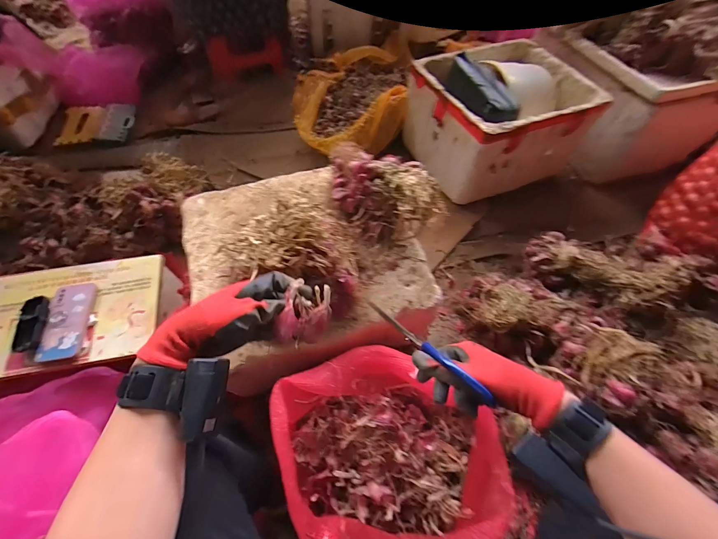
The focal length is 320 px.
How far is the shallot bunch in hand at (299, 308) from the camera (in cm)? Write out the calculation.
Edges: (297, 278), (297, 344)
True size ≈ 7.7 cm
Apparent size = 344 − 278 = 66 px
Depth = focal length × true size / apparent size = 320 × 7.7 / 66 = 37.3 cm
